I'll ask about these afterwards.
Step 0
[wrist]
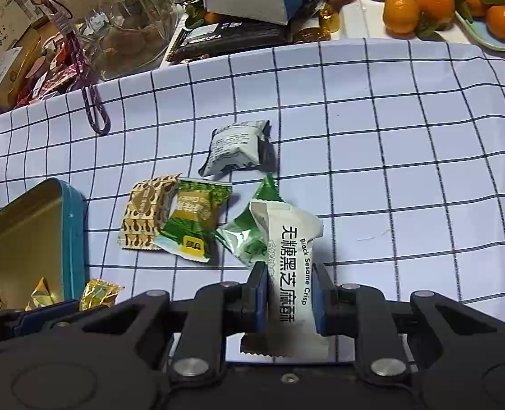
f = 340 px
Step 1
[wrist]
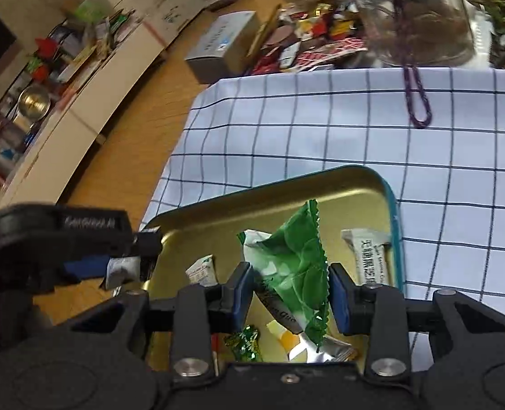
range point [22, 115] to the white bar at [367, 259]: 224.1 centimeters
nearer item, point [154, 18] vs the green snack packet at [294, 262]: the green snack packet at [294, 262]
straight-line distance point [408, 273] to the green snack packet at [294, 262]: 14.9 centimeters
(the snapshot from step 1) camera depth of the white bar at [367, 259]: 23.8 centimeters
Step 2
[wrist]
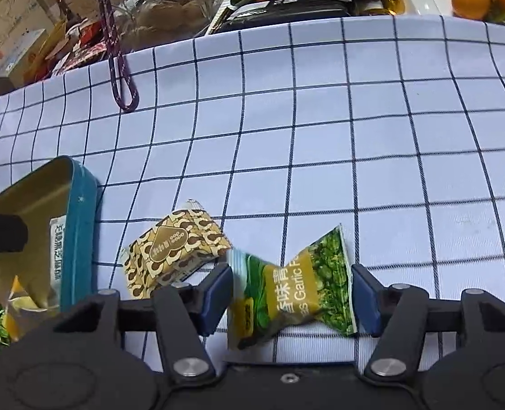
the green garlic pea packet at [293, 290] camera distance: 14.8 centimeters
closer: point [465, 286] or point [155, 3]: point [465, 286]
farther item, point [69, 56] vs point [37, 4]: point [37, 4]
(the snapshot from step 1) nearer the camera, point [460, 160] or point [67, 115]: point [460, 160]
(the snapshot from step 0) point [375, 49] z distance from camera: 26.5 centimeters
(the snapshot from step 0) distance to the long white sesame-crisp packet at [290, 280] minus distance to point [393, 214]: -8.6 centimeters
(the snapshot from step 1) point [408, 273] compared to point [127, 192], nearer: point [408, 273]
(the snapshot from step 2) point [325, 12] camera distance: 25.8 centimeters
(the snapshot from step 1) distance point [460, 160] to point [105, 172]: 159.4 centimeters
